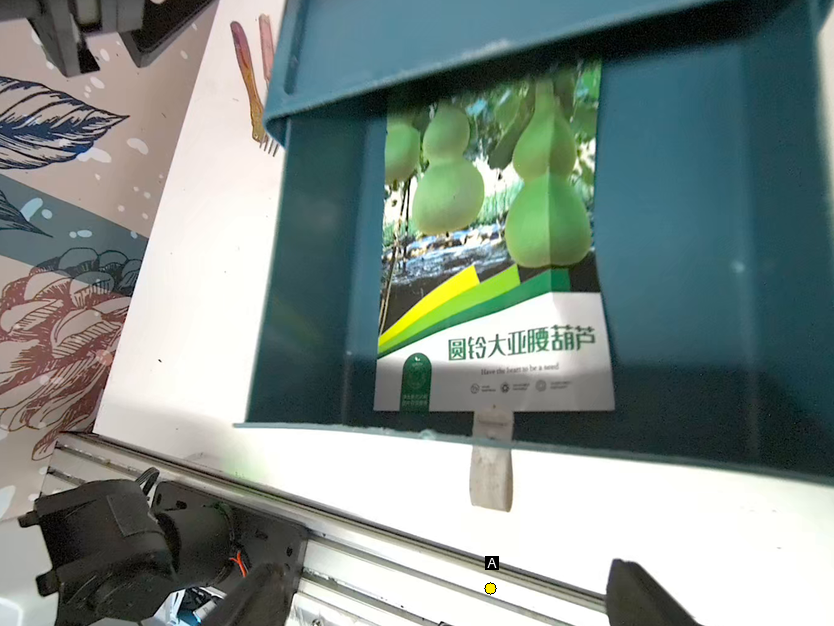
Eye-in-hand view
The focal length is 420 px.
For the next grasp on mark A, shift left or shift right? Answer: right
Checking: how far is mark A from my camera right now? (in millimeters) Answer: 311
